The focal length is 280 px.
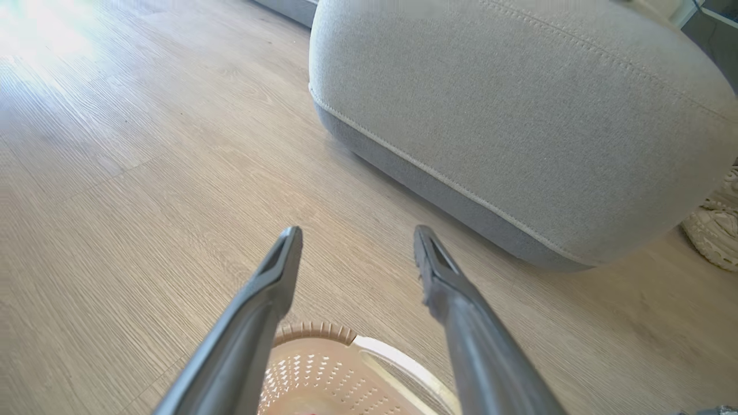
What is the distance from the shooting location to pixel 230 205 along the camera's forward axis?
45.7 cm

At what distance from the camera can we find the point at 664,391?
1.335 feet

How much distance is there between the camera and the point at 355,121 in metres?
0.466

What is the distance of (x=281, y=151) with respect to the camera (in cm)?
55.9

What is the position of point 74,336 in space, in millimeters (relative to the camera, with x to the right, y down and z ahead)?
(-330, 157, 301)

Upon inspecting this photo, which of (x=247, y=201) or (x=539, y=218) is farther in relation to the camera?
(x=247, y=201)

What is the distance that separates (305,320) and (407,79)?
0.348 metres

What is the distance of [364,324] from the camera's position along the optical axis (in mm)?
381

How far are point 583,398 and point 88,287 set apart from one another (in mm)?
672

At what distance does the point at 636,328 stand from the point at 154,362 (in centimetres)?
73.3

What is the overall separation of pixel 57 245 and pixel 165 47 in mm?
590

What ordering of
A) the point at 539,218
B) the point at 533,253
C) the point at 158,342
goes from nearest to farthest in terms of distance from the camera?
the point at 158,342, the point at 539,218, the point at 533,253

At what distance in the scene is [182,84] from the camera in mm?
631

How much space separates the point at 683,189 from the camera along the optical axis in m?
0.291

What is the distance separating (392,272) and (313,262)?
0.124 metres

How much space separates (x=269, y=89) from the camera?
690 mm

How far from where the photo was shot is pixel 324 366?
25.6 cm

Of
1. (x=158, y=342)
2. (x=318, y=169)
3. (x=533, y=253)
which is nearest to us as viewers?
(x=158, y=342)

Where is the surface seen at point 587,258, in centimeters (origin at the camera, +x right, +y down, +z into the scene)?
(30.6, 8.3, 38.2)

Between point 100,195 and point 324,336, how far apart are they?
1.425ft

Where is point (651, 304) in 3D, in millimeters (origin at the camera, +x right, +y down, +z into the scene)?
(545, 204, 513)

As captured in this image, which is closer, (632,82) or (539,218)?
(632,82)
